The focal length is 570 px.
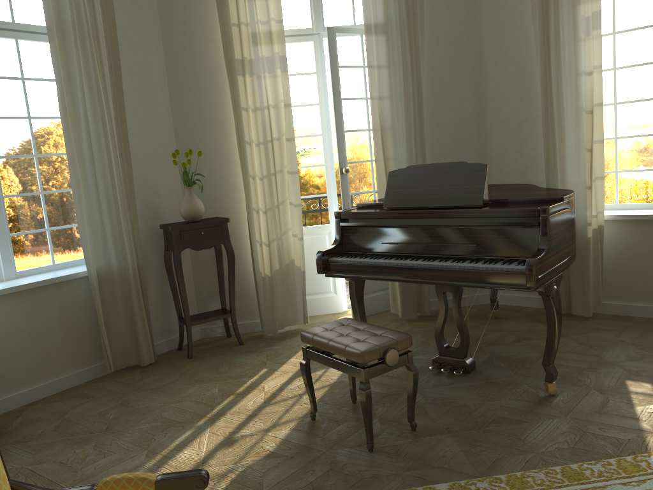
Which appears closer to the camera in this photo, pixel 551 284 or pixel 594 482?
pixel 594 482

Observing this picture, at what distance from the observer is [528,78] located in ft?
16.2

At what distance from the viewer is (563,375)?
3686 mm

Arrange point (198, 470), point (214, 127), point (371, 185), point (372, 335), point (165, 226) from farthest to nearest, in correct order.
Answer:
point (371, 185)
point (214, 127)
point (165, 226)
point (372, 335)
point (198, 470)

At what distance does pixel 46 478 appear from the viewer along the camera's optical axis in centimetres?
300

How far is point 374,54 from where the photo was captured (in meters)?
4.88

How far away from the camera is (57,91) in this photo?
4.02 m

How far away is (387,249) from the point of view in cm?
382

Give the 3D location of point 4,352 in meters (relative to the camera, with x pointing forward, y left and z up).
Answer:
(3.95, 2.25, -0.75)

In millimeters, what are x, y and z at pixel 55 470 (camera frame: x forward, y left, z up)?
(3076, 1476, -1226)

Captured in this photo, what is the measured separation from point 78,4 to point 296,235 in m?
2.46

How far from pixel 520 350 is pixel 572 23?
2591mm

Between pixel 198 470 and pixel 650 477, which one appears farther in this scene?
pixel 650 477

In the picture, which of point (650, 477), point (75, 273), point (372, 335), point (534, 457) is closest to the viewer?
point (650, 477)

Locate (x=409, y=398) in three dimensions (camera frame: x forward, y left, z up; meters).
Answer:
(3.10, -0.46, -0.84)

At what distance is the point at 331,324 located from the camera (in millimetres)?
3354

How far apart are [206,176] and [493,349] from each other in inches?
112

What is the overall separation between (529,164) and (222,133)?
109 inches

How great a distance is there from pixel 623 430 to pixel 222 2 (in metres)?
4.25

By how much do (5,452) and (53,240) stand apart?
1748 mm

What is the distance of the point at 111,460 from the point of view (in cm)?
313

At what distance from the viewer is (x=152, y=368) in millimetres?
4568

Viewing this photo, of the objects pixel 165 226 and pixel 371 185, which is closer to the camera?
pixel 165 226
